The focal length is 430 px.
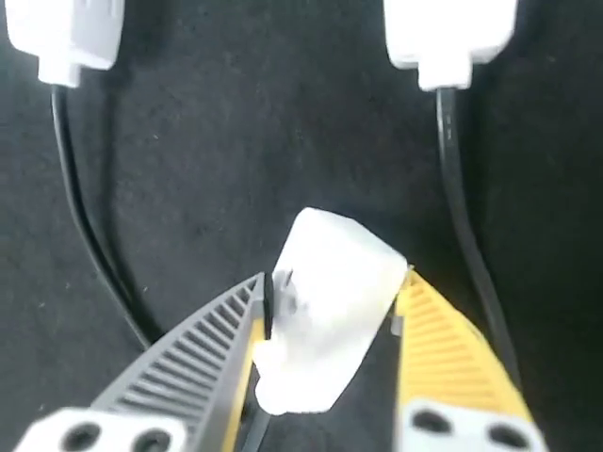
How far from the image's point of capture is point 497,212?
0.116m

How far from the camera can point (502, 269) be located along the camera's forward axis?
4.64 inches

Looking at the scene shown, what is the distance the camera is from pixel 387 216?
0.403ft

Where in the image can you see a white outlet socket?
[331, 319]

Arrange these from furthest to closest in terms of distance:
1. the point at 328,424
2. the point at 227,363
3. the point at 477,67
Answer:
the point at 328,424
the point at 477,67
the point at 227,363

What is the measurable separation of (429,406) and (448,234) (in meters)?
0.055

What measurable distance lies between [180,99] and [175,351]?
3.05 inches

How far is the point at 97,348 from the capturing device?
150 millimetres

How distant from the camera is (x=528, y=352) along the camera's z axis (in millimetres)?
119

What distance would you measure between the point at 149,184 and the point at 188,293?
0.038 metres

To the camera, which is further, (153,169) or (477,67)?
(153,169)

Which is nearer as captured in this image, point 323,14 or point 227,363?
point 227,363

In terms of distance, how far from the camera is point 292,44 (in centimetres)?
12.3

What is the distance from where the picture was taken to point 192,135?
13.3 centimetres

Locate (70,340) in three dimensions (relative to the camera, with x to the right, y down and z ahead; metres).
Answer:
(-0.078, 0.043, 0.153)

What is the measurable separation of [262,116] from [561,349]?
0.348 ft

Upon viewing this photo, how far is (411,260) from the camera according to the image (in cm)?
12.3

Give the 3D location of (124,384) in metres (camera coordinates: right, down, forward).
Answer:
(-0.033, 0.032, 0.084)
